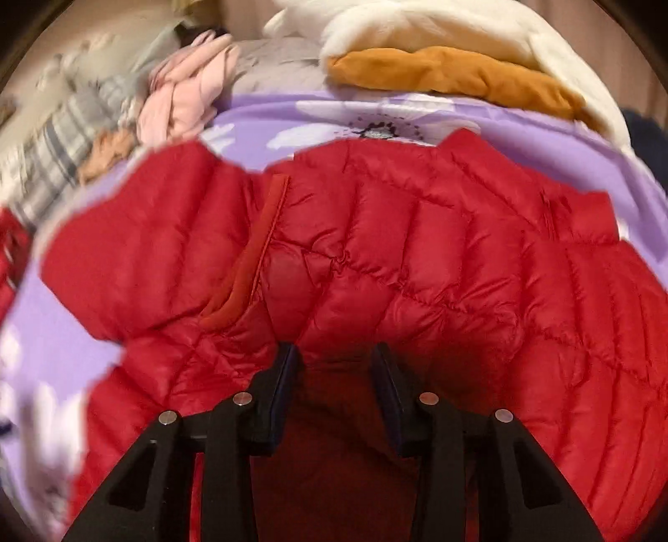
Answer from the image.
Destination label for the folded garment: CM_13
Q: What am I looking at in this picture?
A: A black two-fingered gripper is over a red quilted puffer jacket lying on a purple flowered sheet, with other fabrics piled around it.
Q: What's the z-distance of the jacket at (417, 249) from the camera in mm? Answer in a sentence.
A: The jacket at (417, 249) sits 143 mm from the camera.
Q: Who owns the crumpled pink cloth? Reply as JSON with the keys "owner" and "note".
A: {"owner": null, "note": "The photo can't show who owns the pink cloth."}
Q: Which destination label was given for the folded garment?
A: The destination label is CM_13.
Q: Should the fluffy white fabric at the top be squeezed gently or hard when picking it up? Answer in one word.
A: Gently
